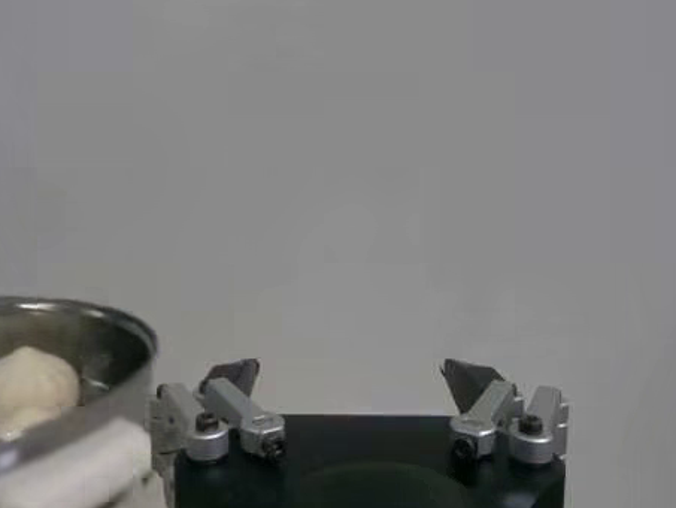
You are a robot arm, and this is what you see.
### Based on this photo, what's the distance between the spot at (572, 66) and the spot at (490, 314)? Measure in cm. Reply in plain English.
Going straight from the spot at (572, 66) to the spot at (490, 314) covers 22.9 cm.

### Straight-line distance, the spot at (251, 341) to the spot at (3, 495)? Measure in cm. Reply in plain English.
Measured point to point, the spot at (251, 341) and the spot at (3, 495) are 35.7 cm apart.

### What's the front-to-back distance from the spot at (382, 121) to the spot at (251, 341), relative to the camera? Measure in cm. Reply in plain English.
Taking the spot at (382, 121) as the reference, the spot at (251, 341) is farther away by 8.3 cm.

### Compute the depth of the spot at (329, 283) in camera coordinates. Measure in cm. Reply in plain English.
Measured from the camera, the spot at (329, 283) is 53.2 cm away.

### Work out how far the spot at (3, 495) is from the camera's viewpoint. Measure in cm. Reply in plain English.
In camera coordinates, the spot at (3, 495) has a depth of 22.3 cm.

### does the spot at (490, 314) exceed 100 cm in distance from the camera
no

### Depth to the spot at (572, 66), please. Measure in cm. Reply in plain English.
The distance between the lens and the spot at (572, 66) is 41.7 cm.

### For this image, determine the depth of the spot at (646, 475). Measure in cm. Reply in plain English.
The spot at (646, 475) has a depth from the camera of 42.6 cm.

